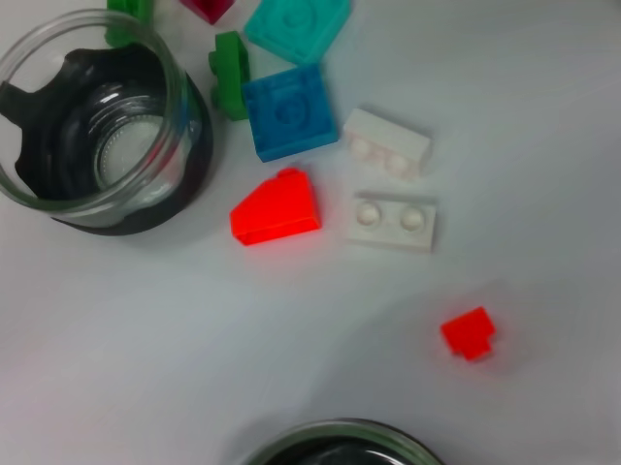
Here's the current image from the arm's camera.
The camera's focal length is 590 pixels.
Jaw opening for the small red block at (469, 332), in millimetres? 17 mm
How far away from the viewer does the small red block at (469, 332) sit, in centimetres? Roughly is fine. 20 cm
